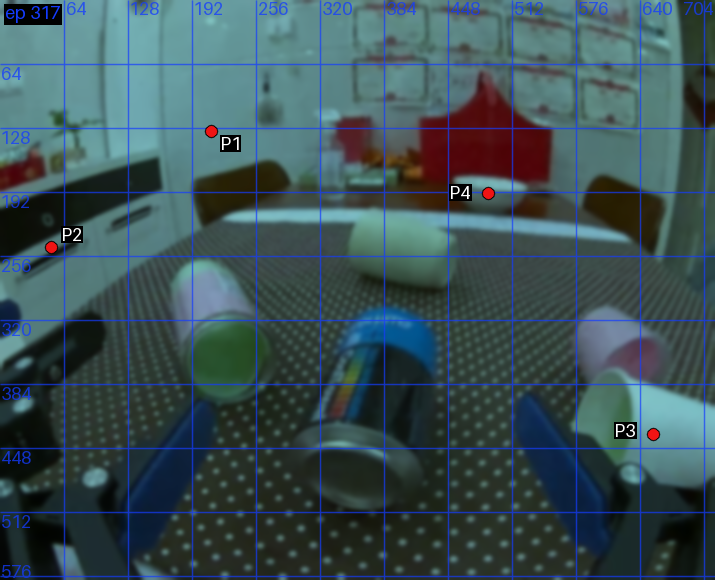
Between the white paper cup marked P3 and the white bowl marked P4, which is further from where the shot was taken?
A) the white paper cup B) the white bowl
B
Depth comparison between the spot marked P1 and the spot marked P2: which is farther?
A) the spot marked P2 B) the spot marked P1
B
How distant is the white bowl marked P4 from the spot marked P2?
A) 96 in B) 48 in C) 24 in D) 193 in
B
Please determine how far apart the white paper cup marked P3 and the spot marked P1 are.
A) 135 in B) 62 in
B
